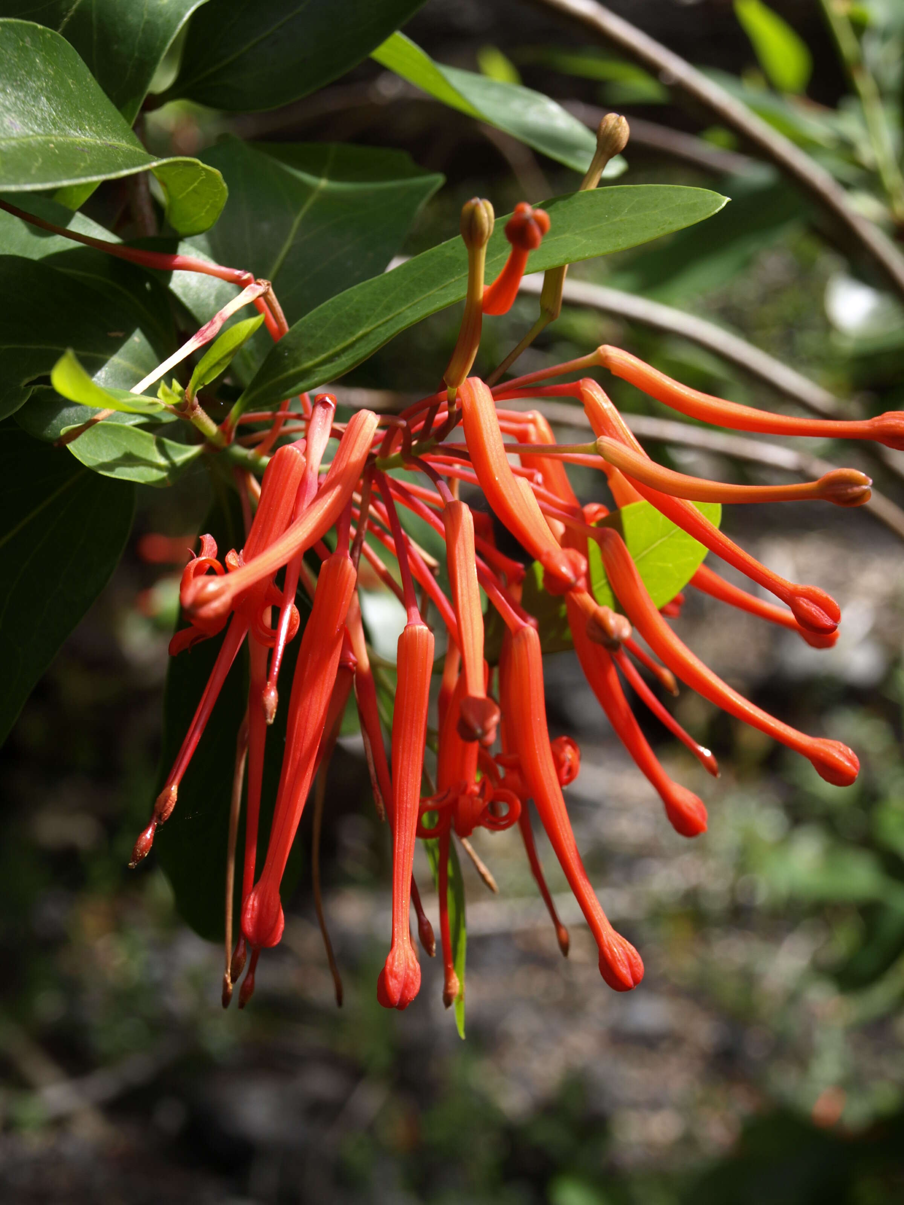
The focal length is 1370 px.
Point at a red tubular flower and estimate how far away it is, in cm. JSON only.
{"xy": [238, 629], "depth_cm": 11.6}
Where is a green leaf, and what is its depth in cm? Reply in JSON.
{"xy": [449, 282], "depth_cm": 11.5}
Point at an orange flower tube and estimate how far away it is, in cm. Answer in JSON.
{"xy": [300, 739], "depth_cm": 11.2}
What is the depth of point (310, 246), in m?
0.154
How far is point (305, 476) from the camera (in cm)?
11.6
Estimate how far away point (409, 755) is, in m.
0.113
